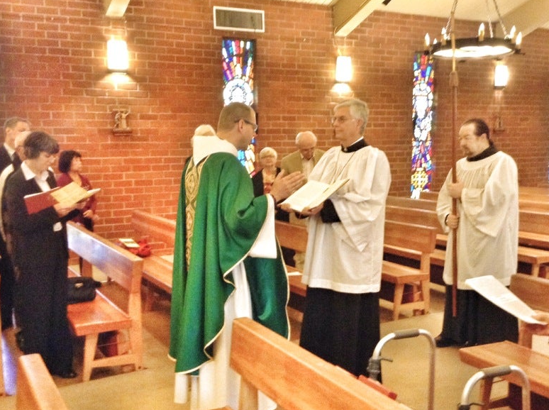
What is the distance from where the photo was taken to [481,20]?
9.77m

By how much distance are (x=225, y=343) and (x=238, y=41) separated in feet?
17.8

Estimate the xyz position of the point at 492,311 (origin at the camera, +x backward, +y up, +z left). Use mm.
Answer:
(-4325, -753, -1550)

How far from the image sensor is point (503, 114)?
10155 mm

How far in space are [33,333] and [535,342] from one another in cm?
361

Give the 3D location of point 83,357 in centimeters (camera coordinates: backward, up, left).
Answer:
(-439, -108, 136)

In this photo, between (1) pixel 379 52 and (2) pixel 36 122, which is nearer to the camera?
(2) pixel 36 122

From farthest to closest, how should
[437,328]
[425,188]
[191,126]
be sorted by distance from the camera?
[425,188] → [191,126] → [437,328]

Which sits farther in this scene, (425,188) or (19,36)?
(425,188)

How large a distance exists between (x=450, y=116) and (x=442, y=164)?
2.50ft

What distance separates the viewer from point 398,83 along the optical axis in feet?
29.9

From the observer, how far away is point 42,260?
3.76m

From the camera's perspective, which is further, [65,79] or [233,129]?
[65,79]

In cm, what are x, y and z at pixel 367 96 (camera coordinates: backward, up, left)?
(-890, 157, -135)

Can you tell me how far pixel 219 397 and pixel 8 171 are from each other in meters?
2.33

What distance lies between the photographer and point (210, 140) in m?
3.20

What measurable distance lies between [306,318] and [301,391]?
1843mm

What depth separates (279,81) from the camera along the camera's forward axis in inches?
323

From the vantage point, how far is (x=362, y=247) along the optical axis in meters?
3.64

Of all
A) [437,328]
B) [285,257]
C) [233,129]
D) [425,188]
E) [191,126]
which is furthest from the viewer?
[425,188]

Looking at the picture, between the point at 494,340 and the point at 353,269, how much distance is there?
1.41 metres

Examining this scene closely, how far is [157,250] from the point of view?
7089 millimetres

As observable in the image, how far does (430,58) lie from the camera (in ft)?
30.3
